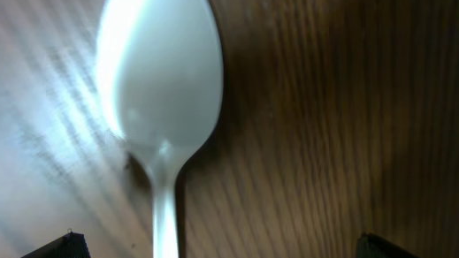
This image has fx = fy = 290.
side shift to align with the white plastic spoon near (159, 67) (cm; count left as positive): +1.7
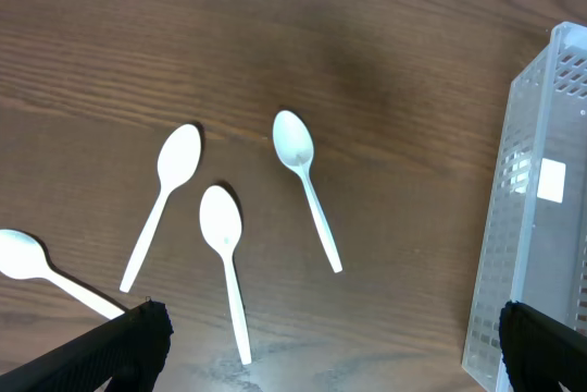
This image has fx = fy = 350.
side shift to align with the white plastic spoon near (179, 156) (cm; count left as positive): +14.8
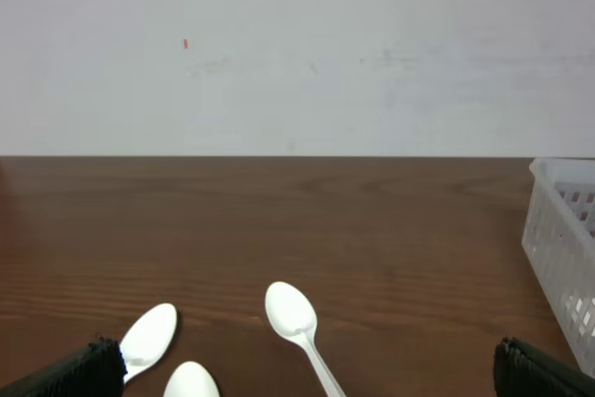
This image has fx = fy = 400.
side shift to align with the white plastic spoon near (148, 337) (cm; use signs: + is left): +12.0
